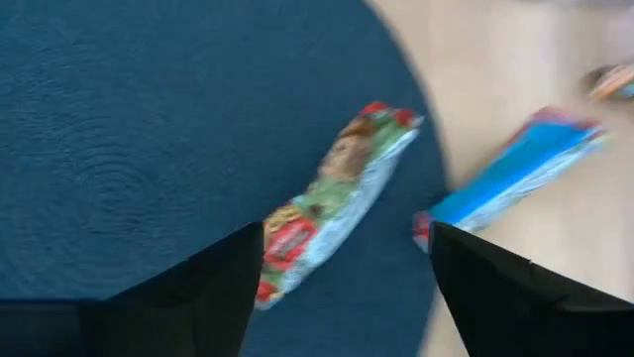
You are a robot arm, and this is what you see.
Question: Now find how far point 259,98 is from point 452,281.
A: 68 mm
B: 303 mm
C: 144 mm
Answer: C

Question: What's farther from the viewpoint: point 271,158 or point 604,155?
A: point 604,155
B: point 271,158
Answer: A

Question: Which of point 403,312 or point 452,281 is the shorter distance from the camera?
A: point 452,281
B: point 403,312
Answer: A

